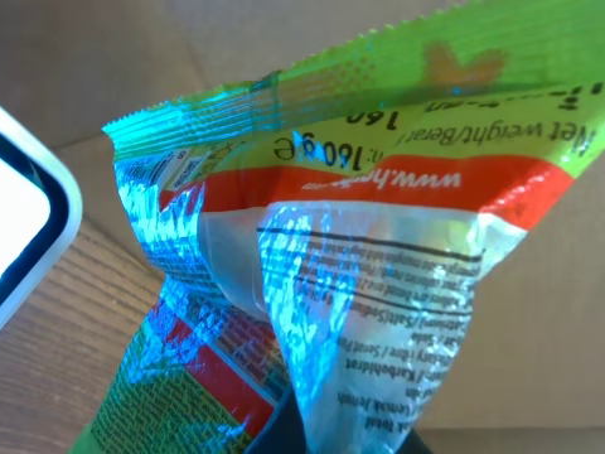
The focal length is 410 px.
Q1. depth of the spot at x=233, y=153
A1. about 9.8 centimetres

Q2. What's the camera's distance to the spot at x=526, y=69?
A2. about 6.7 centimetres

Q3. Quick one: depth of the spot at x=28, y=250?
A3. about 15.2 centimetres

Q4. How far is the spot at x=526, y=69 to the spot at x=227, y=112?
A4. about 6.6 centimetres

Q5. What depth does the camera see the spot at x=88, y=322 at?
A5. about 26.4 centimetres

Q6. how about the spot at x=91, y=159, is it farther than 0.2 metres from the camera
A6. yep

